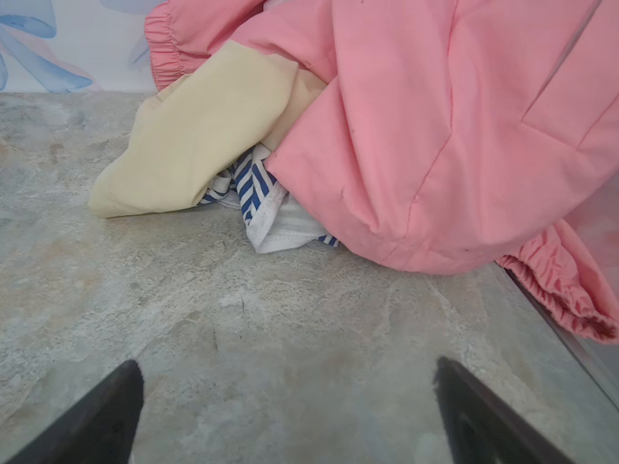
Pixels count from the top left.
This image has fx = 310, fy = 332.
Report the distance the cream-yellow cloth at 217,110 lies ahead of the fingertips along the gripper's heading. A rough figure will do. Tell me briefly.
The cream-yellow cloth at 217,110 is 6 inches ahead.

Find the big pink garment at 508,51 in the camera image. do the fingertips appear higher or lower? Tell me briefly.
The fingertips are lower in the camera image.

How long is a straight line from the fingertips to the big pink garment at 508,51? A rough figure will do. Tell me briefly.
It's 8 inches.

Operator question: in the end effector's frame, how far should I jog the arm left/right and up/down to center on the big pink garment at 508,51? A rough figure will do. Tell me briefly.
The gripper should go 5 inches right and 3 inches up.

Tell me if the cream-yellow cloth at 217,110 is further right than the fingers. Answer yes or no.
No

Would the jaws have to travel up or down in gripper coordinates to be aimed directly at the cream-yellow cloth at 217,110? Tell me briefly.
You'd move up.

